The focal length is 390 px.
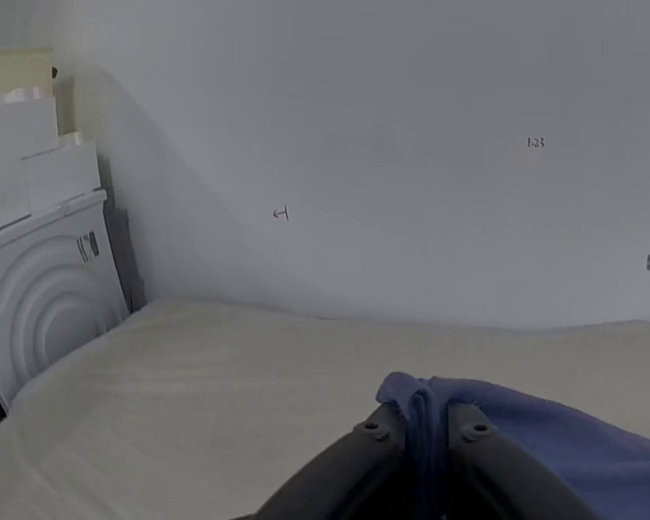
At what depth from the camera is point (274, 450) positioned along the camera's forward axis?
24.54 inches

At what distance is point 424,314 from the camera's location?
1.012m

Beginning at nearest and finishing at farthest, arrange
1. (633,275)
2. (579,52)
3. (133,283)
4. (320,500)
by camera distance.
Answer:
1. (320,500)
2. (579,52)
3. (633,275)
4. (133,283)

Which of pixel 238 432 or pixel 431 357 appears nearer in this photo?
pixel 238 432

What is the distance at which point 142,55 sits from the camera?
1.052m

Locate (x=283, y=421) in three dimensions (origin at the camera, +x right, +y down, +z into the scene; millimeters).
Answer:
(-87, 296, 688)

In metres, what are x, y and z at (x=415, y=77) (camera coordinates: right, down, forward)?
(0.191, -0.420, 0.806)

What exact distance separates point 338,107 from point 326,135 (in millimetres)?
77

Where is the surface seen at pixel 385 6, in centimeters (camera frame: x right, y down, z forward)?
(10.9, -58.6, 76.8)

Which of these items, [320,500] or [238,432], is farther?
[238,432]

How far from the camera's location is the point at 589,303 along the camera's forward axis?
83.7 cm

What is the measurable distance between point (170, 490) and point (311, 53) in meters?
0.953

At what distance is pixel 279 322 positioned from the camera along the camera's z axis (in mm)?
1030

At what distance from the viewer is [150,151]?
1.157 meters

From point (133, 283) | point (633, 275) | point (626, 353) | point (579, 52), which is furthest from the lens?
point (133, 283)

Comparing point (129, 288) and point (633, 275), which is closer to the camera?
point (633, 275)

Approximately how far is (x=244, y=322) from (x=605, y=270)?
95.5 cm

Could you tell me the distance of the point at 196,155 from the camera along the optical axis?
1096mm

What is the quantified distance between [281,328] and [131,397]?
0.411m

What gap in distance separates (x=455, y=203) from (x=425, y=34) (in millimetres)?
410

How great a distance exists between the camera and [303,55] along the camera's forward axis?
88.0 centimetres

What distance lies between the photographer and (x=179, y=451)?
62.6 cm

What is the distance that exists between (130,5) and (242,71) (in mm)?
540
